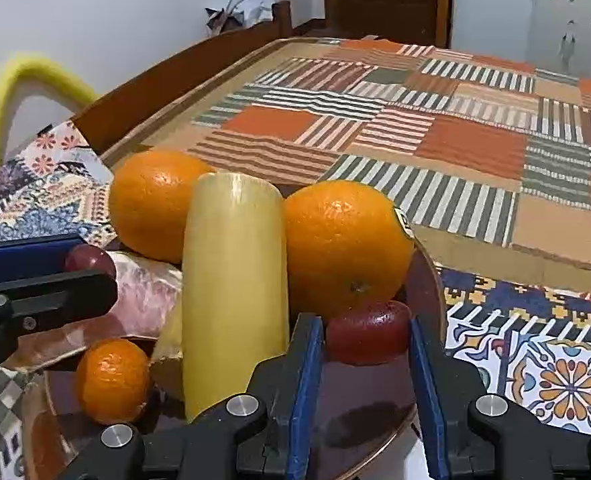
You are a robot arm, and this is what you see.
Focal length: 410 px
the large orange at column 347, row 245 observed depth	15.3 cm
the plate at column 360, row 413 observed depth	14.5 cm
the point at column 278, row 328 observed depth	12.8 cm
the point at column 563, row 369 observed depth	15.8 cm
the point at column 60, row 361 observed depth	16.9 cm
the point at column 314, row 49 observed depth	112.1 cm
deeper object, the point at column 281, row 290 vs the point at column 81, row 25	The point at column 81, row 25
